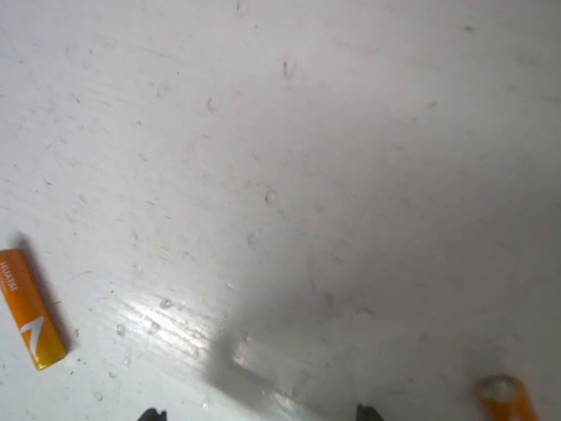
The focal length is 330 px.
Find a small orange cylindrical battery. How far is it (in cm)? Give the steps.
Pixel: (9, 266)
Edge pixels: (1, 251), (52, 363)
Apparent span = sqrt((52 - 1)**2 + (363 - 251)**2) = 123 px
Real span ~ 4.2 cm
Distance = focal length * real span / apparent span = 330 * 4.2 / 123 = 11.3 cm
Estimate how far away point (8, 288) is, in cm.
11.5
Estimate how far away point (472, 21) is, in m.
0.079
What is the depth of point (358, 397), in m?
0.098
